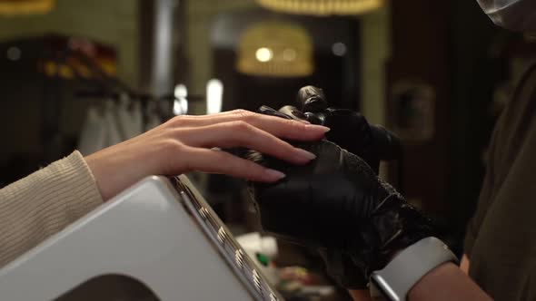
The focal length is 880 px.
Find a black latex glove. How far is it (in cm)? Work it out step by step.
Pixel: (337, 208)
Edge pixels: (252, 159), (430, 235)
Size in the image = √((430 - 252)² + (235 - 159)²) = 194 px
True size ≈ 16.0 cm
Distance = focal length · true size / size in the image = 880 · 16.0 / 194 = 72.6 cm
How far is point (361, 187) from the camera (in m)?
0.724
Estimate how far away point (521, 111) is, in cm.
95.0
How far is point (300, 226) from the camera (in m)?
0.725
